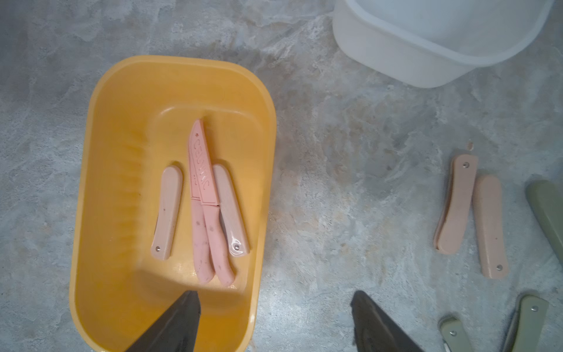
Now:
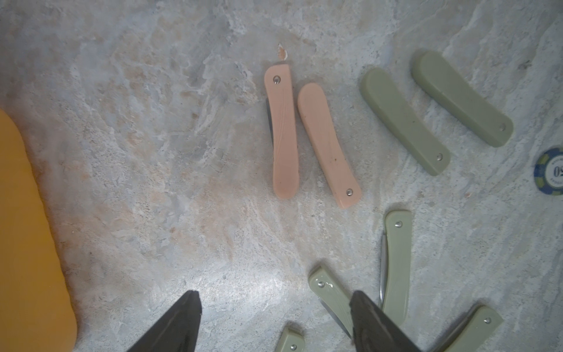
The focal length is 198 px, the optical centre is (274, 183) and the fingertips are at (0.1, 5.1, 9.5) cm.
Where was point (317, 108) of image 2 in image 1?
[493, 195]
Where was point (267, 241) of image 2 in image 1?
[413, 281]
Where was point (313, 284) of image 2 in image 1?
[445, 331]
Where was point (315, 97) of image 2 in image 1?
[493, 187]
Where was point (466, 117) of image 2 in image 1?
out of view
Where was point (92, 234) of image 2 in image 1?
[283, 226]
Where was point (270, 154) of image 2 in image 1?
[437, 215]
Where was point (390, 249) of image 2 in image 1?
[521, 327]
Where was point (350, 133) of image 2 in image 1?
[507, 220]
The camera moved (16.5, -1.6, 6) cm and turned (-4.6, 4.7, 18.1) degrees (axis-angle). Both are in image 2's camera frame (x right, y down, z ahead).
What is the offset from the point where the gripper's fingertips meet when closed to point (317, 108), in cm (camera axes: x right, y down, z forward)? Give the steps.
In image 1: (493, 195)
Lens distortion: small
Corrected for the turn = (493, 195) rotated by (4.6, -4.7, -18.1) degrees = (453, 118)
Disparity in x = 453 - 317 = 136 px
Pixels from centre = 453 - 274 = 179 px
Depth = (focal length * move right - pixels from centre * move ahead) / disparity = (198 * 16.5 - 179 * 6) / 136 = (3267 - 1074) / 136 = 2193 / 136 = 16.1 cm
Right of the camera ~ 3.5 cm
Down from the camera ~ -5.8 cm
From the fingertips = (right, down, depth) - fingertips = (3.5, -5.8, 16.1) - (0.1, 5.1, 9.5) = (3.4, -10.9, 6.6) cm
Between the fingers? no
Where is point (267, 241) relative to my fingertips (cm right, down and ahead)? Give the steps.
In image 1: (413, 281)
Lens distortion: small
Corrected for the turn = (413, 281) rotated by (4.6, -4.7, -18.1) degrees = (406, 216)
Disparity in x = 406 - 267 = 139 px
Pixels from centre = 406 - 274 = 132 px
Depth = (focal length * move right - pixels from centre * move ahead) / disparity = (198 * 16.5 - 132 * 6) / 139 = (3267 - 792) / 139 = 2475 / 139 = 17.8 cm
Right of the camera ~ -0.6 cm
Down from the camera ~ 4.8 cm
From the fingertips = (right, down, depth) - fingertips = (-0.6, 4.8, 17.8) - (0.1, 5.1, 9.5) = (-0.7, -0.3, 8.3) cm
Between the fingers? no
